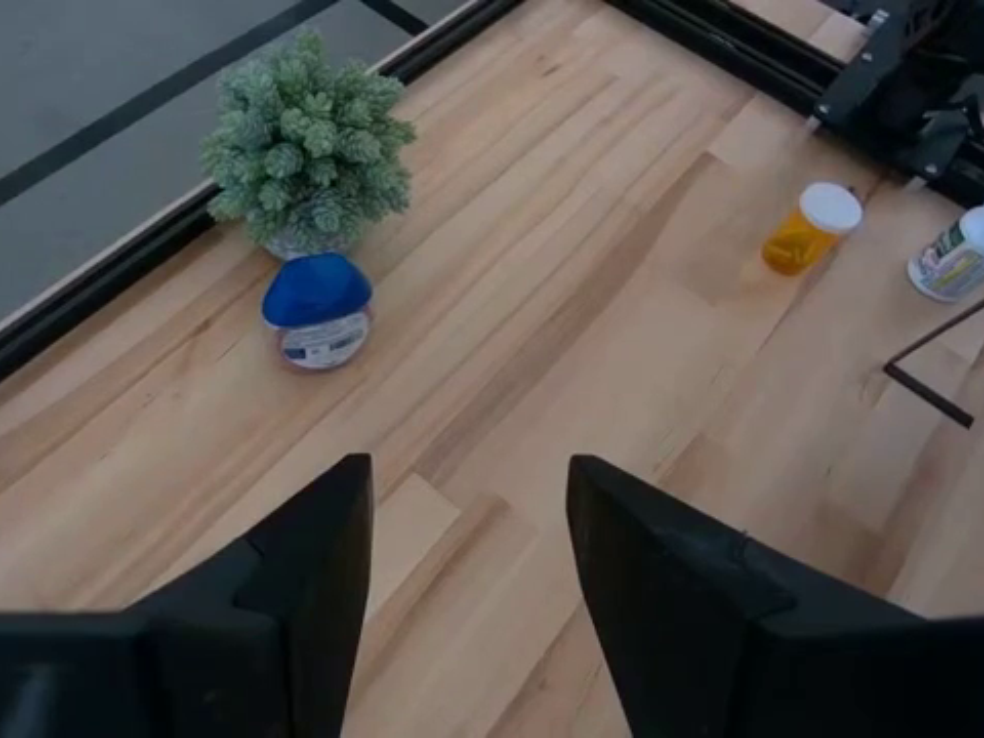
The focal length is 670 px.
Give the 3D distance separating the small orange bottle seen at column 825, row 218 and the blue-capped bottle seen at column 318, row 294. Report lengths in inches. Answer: ~15.4 inches
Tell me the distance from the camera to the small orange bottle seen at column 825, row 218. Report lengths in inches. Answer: ~19.8 inches
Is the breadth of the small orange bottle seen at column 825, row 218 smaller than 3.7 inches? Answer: yes
